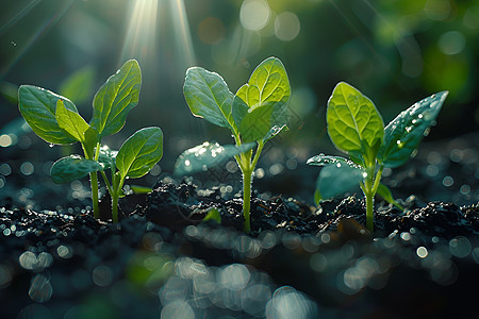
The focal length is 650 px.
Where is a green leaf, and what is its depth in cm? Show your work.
Pixel: (262, 101)
Opposite edges: (246, 141), (279, 60)
Apparent size = √((279 − 246)² + (141 − 60)²) = 87 px
True size ≈ 4.0 cm
Depth = focal length × true size ÷ apparent size = 650 × 4.0 ÷ 87 = 29.9 cm
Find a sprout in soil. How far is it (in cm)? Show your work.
Pixel: (238, 117)
Opposite edges: (245, 230), (268, 57)
Apparent size = √((268 − 245)² + (230 − 57)²) = 175 px
True size ≈ 8.0 cm
Depth = focal length × true size ÷ apparent size = 650 × 8.0 ÷ 175 = 29.7 cm
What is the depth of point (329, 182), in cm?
25.4
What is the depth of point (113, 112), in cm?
30.9
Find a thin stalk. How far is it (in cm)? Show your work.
Pixel: (93, 180)
Opposite edges: (82, 143), (97, 217)
Apparent size = √((97 − 82)² + (217 − 143)²) = 76 px
True size ≈ 3.7 cm
Depth = focal length × true size ÷ apparent size = 650 × 3.7 ÷ 76 = 31.6 cm
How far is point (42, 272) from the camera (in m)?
0.245
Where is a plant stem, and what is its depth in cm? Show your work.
Pixel: (369, 196)
Opposite edges: (369, 165), (370, 231)
Apparent size = √((370 − 369)² + (231 − 165)²) = 66 px
True size ≈ 3.0 cm
Depth = focal length × true size ÷ apparent size = 650 × 3.0 ÷ 66 = 29.5 cm
